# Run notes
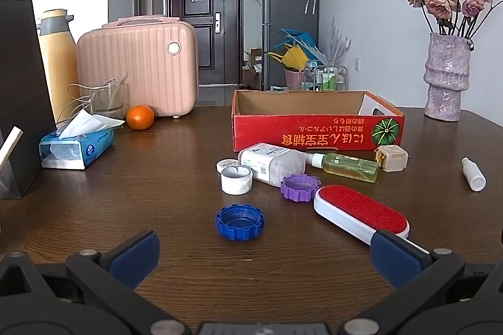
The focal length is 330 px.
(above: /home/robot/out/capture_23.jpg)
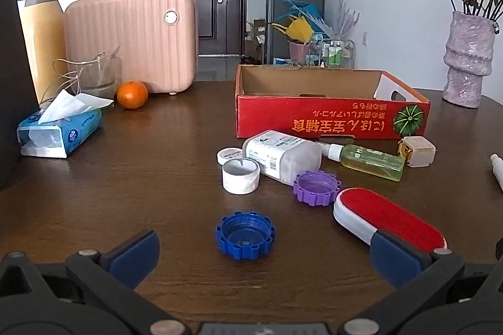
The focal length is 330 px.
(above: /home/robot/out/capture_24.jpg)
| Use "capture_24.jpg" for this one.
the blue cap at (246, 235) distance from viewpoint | 317 millimetres |
